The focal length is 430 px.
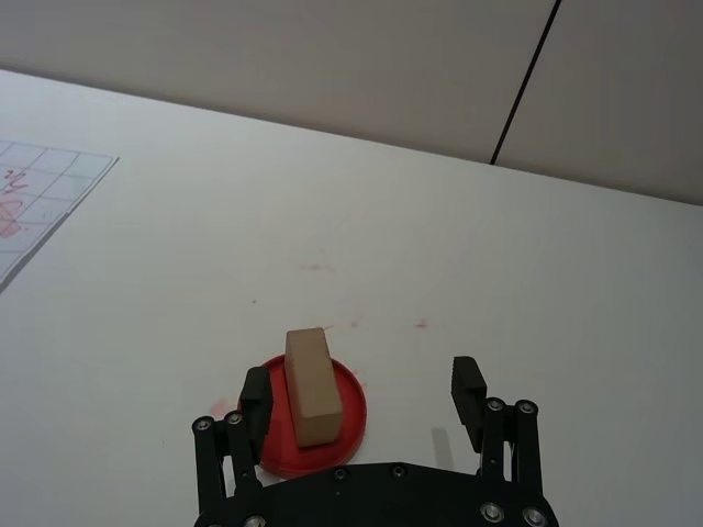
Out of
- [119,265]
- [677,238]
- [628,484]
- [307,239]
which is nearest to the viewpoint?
[628,484]

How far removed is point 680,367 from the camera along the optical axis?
288mm

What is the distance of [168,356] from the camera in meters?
0.237

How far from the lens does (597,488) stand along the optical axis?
0.222 metres

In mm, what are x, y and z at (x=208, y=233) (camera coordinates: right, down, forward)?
(-104, -22, 308)

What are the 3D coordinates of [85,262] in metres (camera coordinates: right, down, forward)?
(-0.172, 0.000, 0.274)

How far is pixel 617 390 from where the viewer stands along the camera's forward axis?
0.267 meters

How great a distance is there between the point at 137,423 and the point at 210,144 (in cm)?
25.3

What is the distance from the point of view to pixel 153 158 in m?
0.355

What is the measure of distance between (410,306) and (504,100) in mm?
235

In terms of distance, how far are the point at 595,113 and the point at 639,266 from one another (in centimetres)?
14.7

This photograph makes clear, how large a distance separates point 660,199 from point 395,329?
33.0cm

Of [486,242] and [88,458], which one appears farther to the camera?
[486,242]

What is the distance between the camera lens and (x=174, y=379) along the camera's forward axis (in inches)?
8.97

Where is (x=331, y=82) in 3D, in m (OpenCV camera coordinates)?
(-0.021, -0.170, 0.405)

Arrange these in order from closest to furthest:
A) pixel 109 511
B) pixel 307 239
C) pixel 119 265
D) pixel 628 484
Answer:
pixel 109 511
pixel 628 484
pixel 119 265
pixel 307 239

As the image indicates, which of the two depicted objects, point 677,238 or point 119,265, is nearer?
point 119,265

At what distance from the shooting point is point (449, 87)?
0.396 metres

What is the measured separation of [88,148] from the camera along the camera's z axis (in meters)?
0.350

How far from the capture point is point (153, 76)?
1.376ft

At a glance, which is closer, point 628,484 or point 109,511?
point 109,511

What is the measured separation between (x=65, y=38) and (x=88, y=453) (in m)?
0.396

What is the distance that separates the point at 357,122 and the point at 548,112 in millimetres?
180
